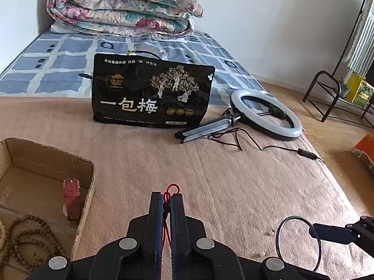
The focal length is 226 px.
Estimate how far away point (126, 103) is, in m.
0.43
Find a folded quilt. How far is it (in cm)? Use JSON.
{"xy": [124, 4], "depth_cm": 88.9}
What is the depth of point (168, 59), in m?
0.87
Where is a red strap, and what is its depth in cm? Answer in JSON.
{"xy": [71, 195], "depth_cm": 25.5}
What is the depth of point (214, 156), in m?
0.46
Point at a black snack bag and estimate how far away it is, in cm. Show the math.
Pixel: (153, 95)
Edge pixels: (91, 86), (209, 97)
Span in the image = sqrt((209 - 91)^2 + (97 - 86)^2) = 119 px
Actual span: about 23.8 cm
Depth = focal length * actual span / span in the image = 226 * 23.8 / 119 = 45.2 cm
